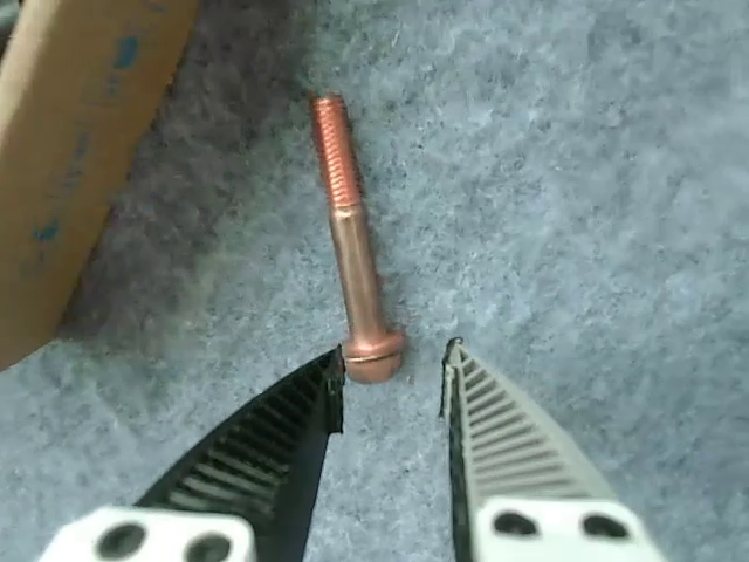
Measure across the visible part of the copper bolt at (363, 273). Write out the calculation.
Physical span ≈ 7.5 cm
Edge pixels: (340, 97), (378, 380)
Apparent span = √((378 - 340)² + (380 - 97)²) = 286 px
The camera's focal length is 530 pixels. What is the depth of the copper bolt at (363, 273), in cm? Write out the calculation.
Distance = focal length · physical span / apparent span = 530 · 7.5 / 286 = 13.9 cm
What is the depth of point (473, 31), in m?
0.13
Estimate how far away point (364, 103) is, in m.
0.14
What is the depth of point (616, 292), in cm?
14.2
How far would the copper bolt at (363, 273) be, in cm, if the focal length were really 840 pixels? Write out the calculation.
Distance = focal length · physical span / apparent span = 840 · 7.5 / 286 = 22.0 cm
